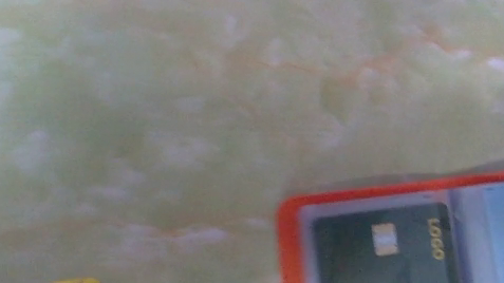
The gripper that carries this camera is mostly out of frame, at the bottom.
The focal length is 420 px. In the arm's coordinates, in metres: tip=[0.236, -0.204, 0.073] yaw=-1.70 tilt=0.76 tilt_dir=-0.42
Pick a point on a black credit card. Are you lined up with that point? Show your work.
Black credit card: at (385, 262)
Going straight down, the gripper lands at: (266, 259)
Error right in the image ≈ 0.041 m
Error up in the image ≈ 0.000 m
Image right, in the arm's axes = (cos(yaw), sin(yaw)) = (cos(-1.70), sin(-1.70)) = (-0.129, -0.992)
Image up, in the arm's axes = (-sin(yaw), cos(yaw)) = (0.992, -0.129)
Move = error right * image right + error up * image up = 0.041 * (-0.129, -0.992) + 0.000 * (0.992, -0.129) = (-0.005, -0.041) m
New position = tip + move = (0.236, -0.204) + (-0.005, -0.041) = (0.231, -0.245) m
Distance to move = sqrt((-0.005)^2 + (-0.041)^2) = 0.041 m
Lined up (within 0.02 m)? 0.041 >= 0.02, so no
